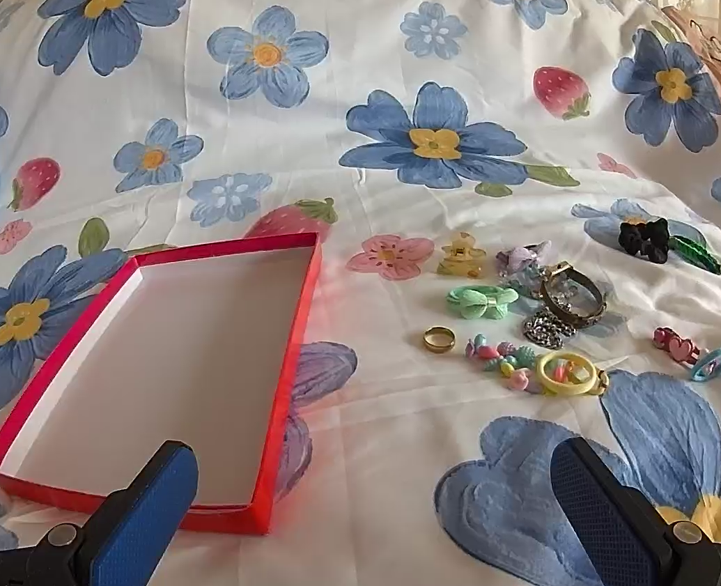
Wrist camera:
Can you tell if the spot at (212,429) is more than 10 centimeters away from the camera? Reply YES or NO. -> YES
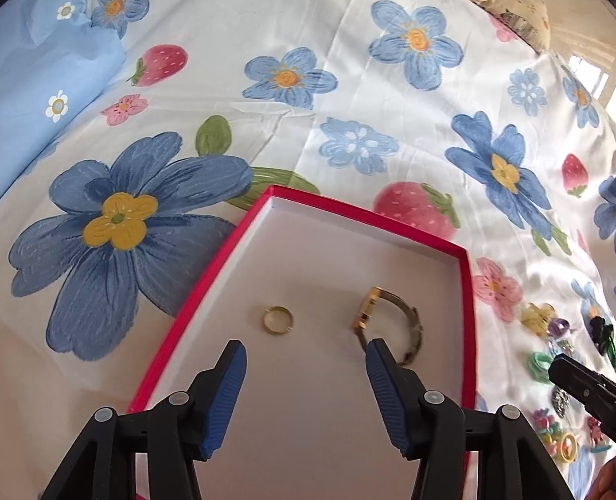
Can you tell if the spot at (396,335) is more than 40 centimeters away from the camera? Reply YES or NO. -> NO
